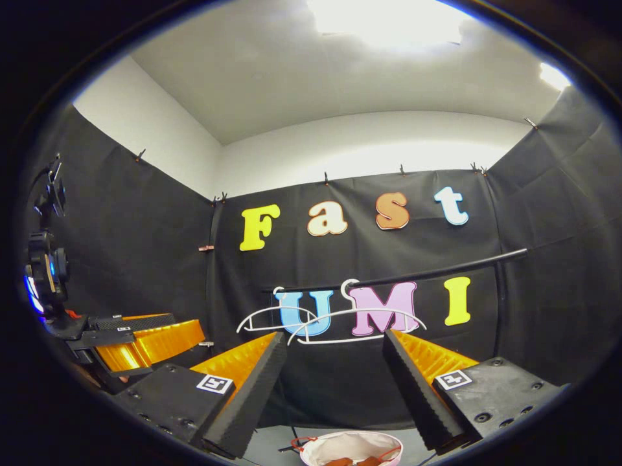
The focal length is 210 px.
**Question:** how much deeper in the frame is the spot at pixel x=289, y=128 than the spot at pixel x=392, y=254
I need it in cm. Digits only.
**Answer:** 107.6

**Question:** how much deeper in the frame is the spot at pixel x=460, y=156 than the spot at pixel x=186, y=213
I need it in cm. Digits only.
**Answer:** 33.2

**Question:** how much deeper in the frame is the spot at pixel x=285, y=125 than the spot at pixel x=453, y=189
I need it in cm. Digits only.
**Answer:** 106.1

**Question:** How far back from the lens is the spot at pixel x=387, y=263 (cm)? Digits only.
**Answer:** 99.6

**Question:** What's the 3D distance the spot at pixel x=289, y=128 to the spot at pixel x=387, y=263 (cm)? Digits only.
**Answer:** 198.9

